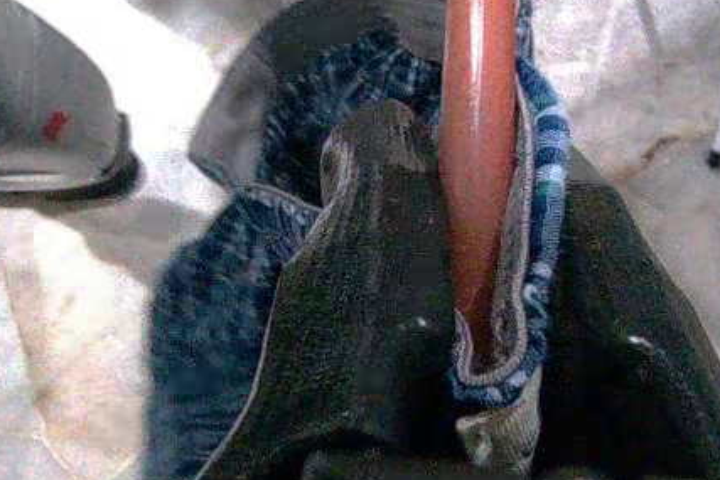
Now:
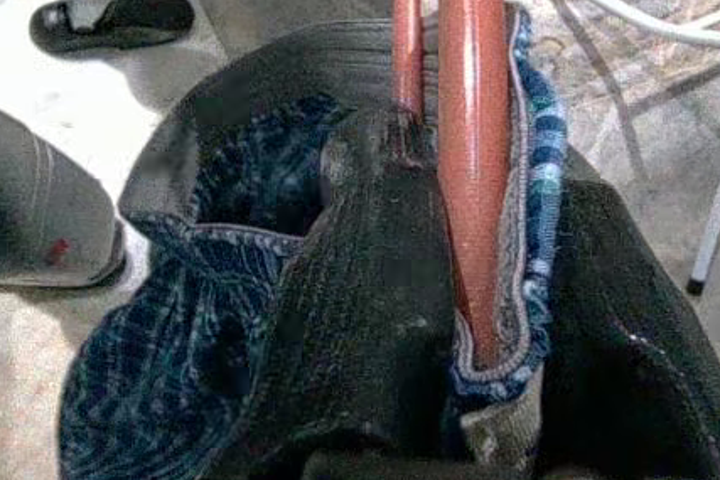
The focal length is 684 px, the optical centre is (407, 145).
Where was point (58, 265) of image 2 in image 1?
[60, 141]
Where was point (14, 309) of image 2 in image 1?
[33, 224]
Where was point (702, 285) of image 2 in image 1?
out of view
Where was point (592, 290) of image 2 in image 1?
on the gripper
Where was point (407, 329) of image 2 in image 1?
on the gripper
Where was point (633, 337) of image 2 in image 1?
on the gripper
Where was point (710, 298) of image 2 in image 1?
out of view
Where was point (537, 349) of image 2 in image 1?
on the gripper
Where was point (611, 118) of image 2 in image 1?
out of view
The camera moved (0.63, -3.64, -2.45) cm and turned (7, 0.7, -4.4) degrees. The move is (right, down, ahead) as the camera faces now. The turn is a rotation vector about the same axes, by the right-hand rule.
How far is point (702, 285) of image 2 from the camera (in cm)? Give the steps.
Match in image 1: out of view, so can't triangulate
Depth by eye ≈ 106.3 cm
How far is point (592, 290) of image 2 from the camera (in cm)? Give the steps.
Match in image 1: it moves with the camera, so can't triangulate
Depth by eye ≈ 6.2 cm
